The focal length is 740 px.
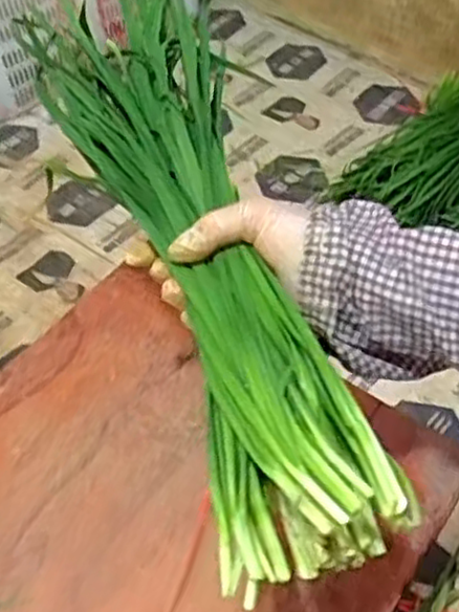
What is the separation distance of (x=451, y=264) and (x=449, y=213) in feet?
2.409

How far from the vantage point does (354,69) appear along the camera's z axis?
57.92 inches

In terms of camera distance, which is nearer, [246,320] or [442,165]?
[246,320]

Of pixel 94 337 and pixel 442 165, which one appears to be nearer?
pixel 94 337

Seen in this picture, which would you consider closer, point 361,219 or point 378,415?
point 361,219

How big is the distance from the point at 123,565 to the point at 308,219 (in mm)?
303

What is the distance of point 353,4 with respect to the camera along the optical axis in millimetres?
1427

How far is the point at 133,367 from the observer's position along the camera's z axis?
67.6cm

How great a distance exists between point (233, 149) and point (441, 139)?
41.3cm

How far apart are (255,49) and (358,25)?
227mm

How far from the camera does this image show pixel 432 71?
4.551ft

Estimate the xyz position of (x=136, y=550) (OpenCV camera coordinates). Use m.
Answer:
(-0.068, 0.181, 0.580)

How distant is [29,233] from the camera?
1273 millimetres

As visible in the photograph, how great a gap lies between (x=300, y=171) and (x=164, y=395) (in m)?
0.784

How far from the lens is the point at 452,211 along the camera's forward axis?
1.107 metres

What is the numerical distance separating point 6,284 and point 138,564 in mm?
745

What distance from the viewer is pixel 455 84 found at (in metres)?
1.274

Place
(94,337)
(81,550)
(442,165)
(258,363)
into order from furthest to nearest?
(442,165) → (94,337) → (81,550) → (258,363)

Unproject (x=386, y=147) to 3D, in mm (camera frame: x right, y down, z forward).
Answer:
(251, -254, 1161)

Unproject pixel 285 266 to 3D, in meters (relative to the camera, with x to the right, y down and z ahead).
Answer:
(0.034, -0.024, 0.445)

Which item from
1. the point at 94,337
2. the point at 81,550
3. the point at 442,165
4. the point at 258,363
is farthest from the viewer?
the point at 442,165

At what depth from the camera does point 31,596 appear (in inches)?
22.36

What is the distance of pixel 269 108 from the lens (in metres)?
1.426
